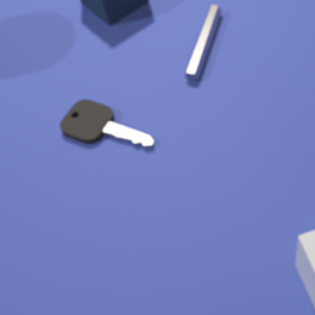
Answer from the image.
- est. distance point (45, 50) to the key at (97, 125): 7 cm
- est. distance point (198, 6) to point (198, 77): 6 cm
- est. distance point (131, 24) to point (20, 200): 12 cm
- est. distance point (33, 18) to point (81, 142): 10 cm
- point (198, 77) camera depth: 30 cm
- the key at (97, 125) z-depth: 28 cm
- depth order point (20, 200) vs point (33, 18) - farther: Point (33, 18)
